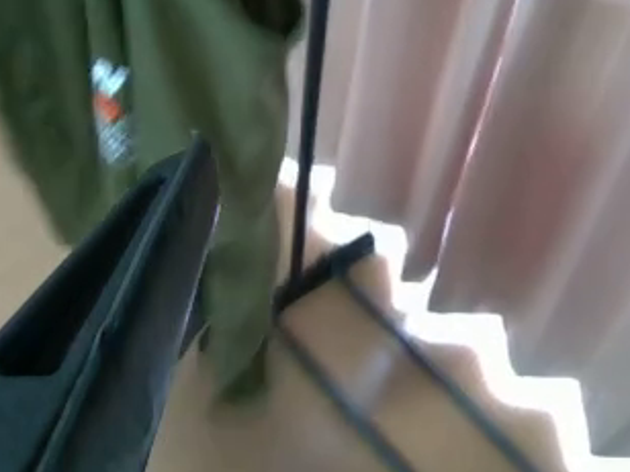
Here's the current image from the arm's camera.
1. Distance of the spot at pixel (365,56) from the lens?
It's about 99.8 cm away.
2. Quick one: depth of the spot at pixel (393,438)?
104.9 cm from the camera.
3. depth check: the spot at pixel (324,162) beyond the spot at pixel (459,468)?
Yep.
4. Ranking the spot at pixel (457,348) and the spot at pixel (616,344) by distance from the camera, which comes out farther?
The spot at pixel (457,348), I'd say.
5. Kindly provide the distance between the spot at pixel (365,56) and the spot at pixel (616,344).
About 59.1 cm, straight-line.
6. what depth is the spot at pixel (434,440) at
Its depth is about 104.3 cm.
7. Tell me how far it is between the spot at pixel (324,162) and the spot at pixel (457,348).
Straight line: 44.5 cm.
